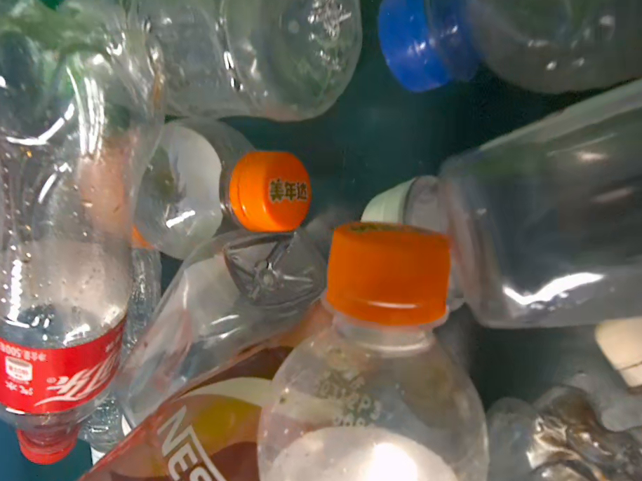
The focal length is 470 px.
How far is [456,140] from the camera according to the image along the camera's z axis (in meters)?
0.17

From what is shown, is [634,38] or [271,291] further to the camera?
[271,291]

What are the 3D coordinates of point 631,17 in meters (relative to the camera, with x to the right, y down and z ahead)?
(0.062, -0.041, 0.093)

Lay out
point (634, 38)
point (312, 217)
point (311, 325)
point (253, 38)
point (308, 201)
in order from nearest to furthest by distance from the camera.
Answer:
point (634, 38)
point (253, 38)
point (311, 325)
point (308, 201)
point (312, 217)

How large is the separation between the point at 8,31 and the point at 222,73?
2.41 inches

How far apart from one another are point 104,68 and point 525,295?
14.5 centimetres

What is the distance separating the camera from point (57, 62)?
14.7 centimetres

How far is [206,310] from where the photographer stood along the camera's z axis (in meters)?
0.19

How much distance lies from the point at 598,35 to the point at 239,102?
0.363 ft

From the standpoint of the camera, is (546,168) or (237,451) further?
(237,451)

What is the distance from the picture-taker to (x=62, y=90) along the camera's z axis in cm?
14.9

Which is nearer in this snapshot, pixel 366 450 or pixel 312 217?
pixel 366 450

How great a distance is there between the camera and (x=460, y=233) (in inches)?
4.46

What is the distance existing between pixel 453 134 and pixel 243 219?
85mm

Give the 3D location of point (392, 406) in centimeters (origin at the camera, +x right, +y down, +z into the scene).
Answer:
(1.7, 3.7, 11.1)

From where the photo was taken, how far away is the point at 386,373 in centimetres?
11.4

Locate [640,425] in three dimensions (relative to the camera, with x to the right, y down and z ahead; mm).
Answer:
(90, 48, 127)

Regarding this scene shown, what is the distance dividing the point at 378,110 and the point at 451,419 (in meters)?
0.12

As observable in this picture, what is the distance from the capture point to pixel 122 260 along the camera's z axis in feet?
0.68

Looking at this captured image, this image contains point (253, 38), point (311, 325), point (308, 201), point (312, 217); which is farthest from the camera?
point (312, 217)

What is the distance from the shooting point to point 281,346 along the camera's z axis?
0.18m

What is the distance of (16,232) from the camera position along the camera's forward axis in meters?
0.17

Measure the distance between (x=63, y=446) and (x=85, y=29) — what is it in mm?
223
